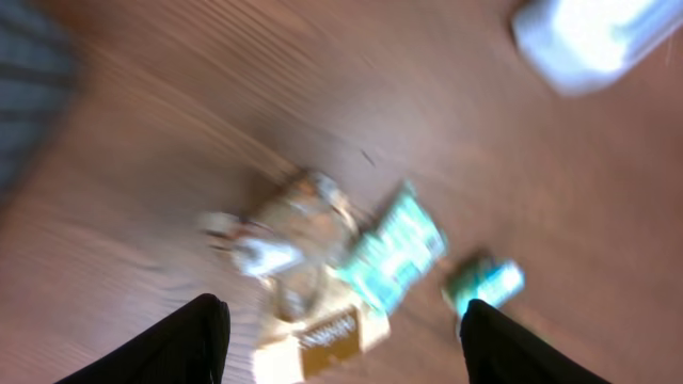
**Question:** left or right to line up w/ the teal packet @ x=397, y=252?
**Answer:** Looks like right.

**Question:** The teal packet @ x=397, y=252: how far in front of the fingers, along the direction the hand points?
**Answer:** 0.234 metres ahead.

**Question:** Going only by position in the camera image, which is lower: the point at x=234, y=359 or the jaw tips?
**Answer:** The point at x=234, y=359 is lower in the camera image.

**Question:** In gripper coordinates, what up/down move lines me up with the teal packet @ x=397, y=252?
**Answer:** Shift 0.147 metres down.

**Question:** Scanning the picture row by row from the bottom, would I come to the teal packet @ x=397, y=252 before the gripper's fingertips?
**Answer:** No.

